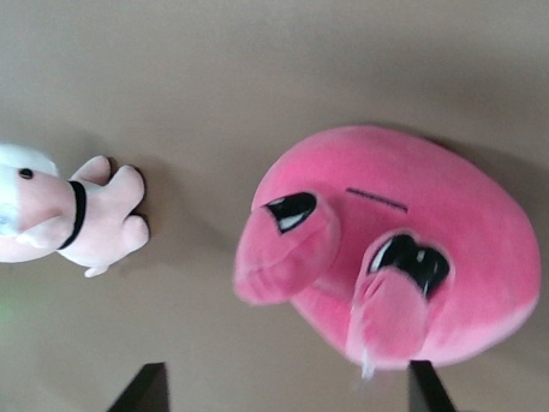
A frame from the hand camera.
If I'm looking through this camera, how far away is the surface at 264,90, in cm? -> 41.6 centimeters
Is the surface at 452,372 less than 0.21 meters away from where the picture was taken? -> No
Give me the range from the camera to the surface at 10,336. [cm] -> 82.5 centimeters
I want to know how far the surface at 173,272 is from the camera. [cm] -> 54.6 centimeters
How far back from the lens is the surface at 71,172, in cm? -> 60.8 centimeters
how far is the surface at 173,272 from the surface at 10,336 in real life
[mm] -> 456 millimeters
